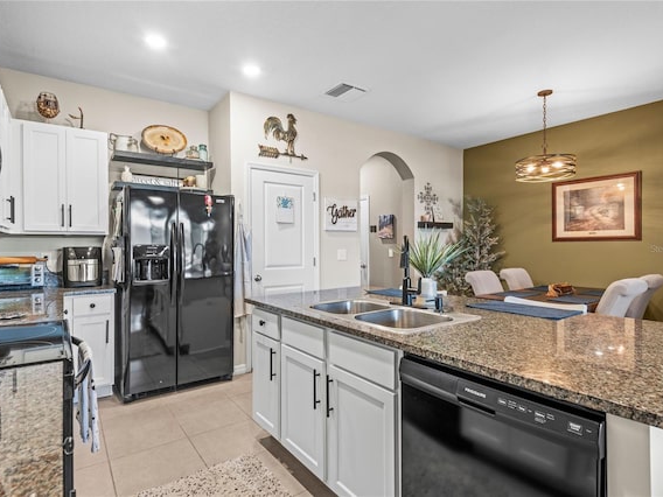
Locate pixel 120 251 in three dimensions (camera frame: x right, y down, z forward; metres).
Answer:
(-1.71, 0.02, 2.96)

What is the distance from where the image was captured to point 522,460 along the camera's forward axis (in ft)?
3.49

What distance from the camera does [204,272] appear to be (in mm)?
3311

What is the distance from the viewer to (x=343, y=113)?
4328mm

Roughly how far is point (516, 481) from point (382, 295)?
152 centimetres

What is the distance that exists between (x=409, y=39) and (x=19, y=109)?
10.9 ft

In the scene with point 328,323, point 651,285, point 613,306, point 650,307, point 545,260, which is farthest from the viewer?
point 545,260

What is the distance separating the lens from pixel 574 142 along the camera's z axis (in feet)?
15.4

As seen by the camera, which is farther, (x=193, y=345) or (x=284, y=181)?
(x=284, y=181)

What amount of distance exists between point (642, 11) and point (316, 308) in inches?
113

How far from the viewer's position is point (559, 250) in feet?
15.8

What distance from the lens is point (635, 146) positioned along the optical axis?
4226 mm

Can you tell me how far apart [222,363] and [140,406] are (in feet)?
2.42

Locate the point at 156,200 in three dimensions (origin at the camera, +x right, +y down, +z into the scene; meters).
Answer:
(-1.47, -0.41, 3.10)

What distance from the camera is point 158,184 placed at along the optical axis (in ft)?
11.4

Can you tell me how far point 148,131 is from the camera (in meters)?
3.64

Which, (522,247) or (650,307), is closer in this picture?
(650,307)

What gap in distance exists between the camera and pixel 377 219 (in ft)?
21.5

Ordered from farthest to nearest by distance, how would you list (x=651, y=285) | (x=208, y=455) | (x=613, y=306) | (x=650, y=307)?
(x=650, y=307) > (x=651, y=285) > (x=613, y=306) > (x=208, y=455)

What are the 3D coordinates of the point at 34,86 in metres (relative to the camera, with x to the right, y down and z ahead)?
(-2.63, -1.43, 3.22)

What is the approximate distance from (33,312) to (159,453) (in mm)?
1123

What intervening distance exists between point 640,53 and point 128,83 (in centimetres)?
434

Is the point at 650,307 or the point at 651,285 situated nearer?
the point at 651,285
